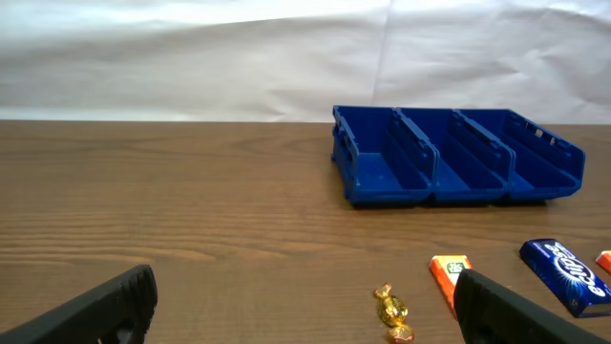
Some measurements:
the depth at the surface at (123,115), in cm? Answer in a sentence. Looking through the camera, the surface at (123,115) is about 59.9 cm away.
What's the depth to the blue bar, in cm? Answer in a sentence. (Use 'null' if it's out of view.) The blue bar sits 28.8 cm from the camera.
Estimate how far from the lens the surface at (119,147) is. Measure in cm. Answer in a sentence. The surface at (119,147) is at a depth of 50.6 cm.
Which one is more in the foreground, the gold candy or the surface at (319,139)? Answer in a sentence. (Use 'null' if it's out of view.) From the camera's viewpoint, the closer of the gold candy and the surface at (319,139) is the gold candy.
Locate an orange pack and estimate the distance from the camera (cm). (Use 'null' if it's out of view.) (449,277), 29.5 cm
